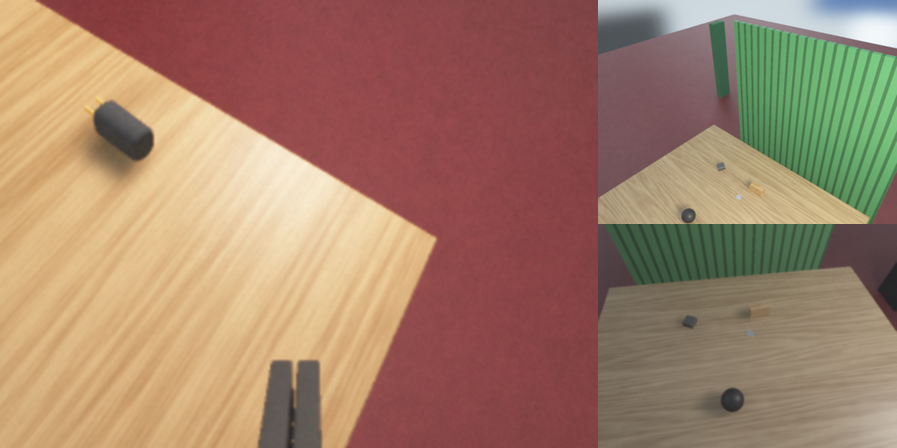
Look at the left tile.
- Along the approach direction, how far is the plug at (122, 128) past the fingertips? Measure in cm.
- about 28.6 cm
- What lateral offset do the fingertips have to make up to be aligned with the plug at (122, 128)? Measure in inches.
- left 6.0 in
